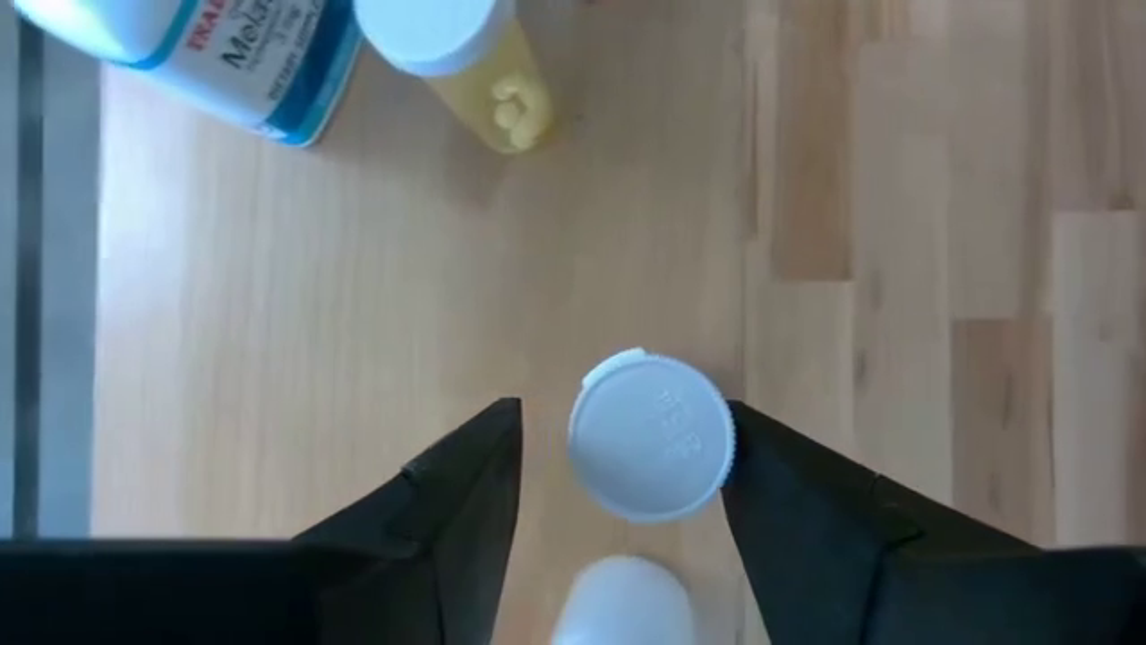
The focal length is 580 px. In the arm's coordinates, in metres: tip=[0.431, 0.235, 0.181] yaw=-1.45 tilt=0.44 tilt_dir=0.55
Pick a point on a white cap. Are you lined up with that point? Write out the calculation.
White cap: at (652, 436)
Going straight down, the gripper lands at: (630, 428)
Gap right in the image ≈ 0.005 m
Gap up in the image ≈ 0.001 m
Image right, in the arm's axes = (cos(yaw), sin(yaw)) = (cos(-1.45), sin(-1.45)) = (0.121, -0.993)
Image up, in the arm's axes = (-sin(yaw), cos(yaw)) = (0.993, 0.121)
Move = gap right × image right + gap up × image up = 0.005 × (0.121, -0.993) + 0.001 × (0.993, 0.121) = (0.002, -0.005) m
Goal = tip + move = (0.431, 0.235) + (0.002, -0.005) = (0.433, 0.230) m
Distance to move = √(0.002² + (-0.005)²) = 0.005 m
Lined up (within 0.02 m)? 0.005 < 0.02, so yes
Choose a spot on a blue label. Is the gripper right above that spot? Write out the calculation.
Blue label: at (213, 52)
Going straight down, the gripper lands at: (630, 428)
Gap right in the image ≈ -0.095 m
Gap up in the image ≈ 0.082 m
Image right, in the arm's axes = (cos(yaw), sin(yaw)) = (cos(-1.45), sin(-1.45)) = (0.121, -0.993)
Image up, in the arm's axes = (-sin(yaw), cos(yaw)) = (0.993, 0.121)
Move = gap right × image right + gap up × image up = -0.095 × (0.121, -0.993) + 0.082 × (0.993, 0.121) = (0.070, 0.104) m
Goal = tip + move = (0.431, 0.235) + (0.070, 0.104) = (0.501, 0.339) m
Distance to move = √(0.070² + 0.104²) = 0.125 m
Lined up (within 0.02 m)? 0.125 ≥ 0.02, so no
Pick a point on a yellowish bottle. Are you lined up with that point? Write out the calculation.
Yellowish bottle: at (470, 72)
Going straight down, the gripper lands at: (630, 428)
Gap right in the image ≈ -0.049 m
Gap up in the image ≈ 0.093 m
Image right, in the arm's axes = (cos(yaw), sin(yaw)) = (cos(-1.45), sin(-1.45)) = (0.121, -0.993)
Image up, in the arm's axes = (-sin(yaw), cos(yaw)) = (0.993, 0.121)
Move = gap right × image right + gap up × image up = -0.049 × (0.121, -0.993) + 0.093 × (0.993, 0.121) = (0.086, 0.060) m
Goal = tip + move = (0.431, 0.235) + (0.086, 0.060) = (0.517, 0.295) m
Distance to move = √(0.086² + 0.060²) = 0.105 m
Lined up (within 0.02 m)? 0.105 ≥ 0.02, so no
